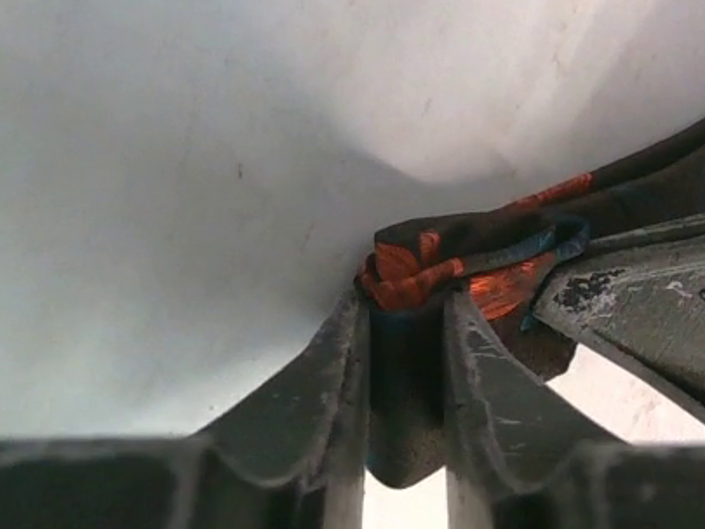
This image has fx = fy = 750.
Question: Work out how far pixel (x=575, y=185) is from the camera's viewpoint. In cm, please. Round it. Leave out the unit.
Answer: 18

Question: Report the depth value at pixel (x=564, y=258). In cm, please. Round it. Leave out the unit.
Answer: 15

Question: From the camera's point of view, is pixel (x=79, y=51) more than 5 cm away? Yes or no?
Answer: yes

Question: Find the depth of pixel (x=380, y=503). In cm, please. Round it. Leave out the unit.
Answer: 18

